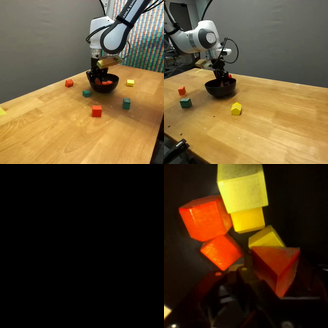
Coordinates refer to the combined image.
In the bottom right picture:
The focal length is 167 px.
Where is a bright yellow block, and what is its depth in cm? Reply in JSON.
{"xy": [248, 221], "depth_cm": 14.7}
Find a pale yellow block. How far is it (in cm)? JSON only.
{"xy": [244, 193], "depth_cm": 12.4}
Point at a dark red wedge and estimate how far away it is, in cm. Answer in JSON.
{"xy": [279, 262], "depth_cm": 13.4}
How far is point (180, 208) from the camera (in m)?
0.141
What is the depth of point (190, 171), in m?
0.142
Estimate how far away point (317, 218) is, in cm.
14.4
